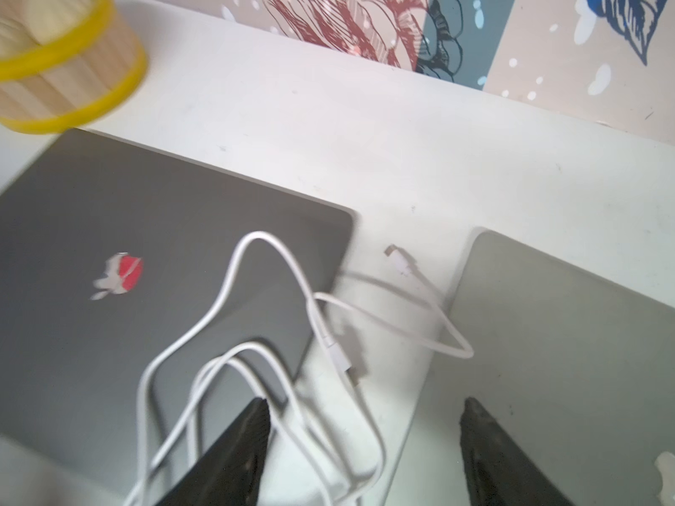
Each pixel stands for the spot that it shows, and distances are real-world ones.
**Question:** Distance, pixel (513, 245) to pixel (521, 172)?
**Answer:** I'd say 86 millimeters.

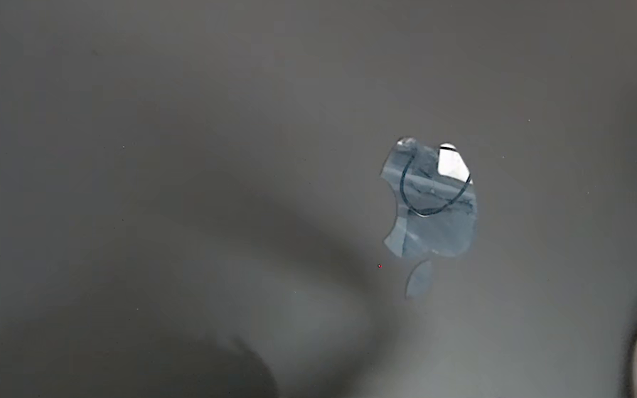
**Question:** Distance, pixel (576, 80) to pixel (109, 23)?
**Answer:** I'd say 139 millimeters.

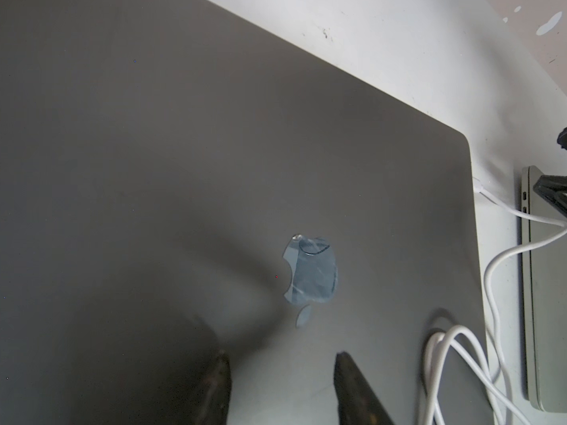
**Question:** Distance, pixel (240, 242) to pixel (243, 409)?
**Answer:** I'd say 59 millimeters.

